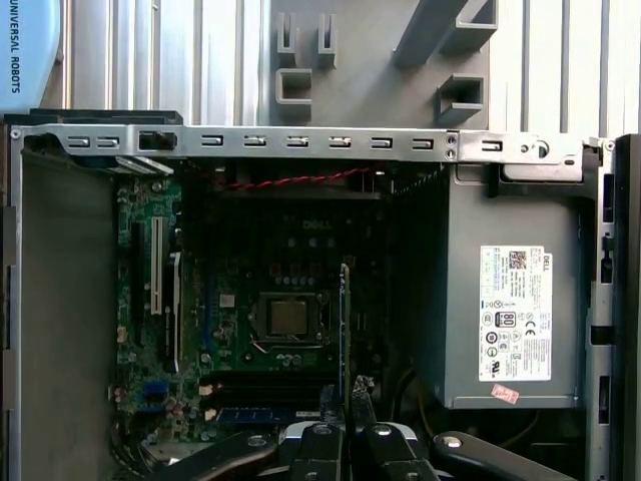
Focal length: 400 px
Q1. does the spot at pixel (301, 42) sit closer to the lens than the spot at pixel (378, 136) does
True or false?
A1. false

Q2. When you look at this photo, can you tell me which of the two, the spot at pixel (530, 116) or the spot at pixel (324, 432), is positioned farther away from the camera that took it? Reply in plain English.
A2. Farther: the spot at pixel (530, 116)

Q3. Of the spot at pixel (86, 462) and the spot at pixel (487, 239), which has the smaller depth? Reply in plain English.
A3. That's the spot at pixel (487, 239).

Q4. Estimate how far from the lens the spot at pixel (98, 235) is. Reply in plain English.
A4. That's 33.2 centimetres.

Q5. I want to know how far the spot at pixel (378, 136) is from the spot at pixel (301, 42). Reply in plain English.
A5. approx 21.5 centimetres

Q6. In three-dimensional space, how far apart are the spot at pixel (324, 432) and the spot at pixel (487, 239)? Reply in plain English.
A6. Straight line: 15.8 centimetres.

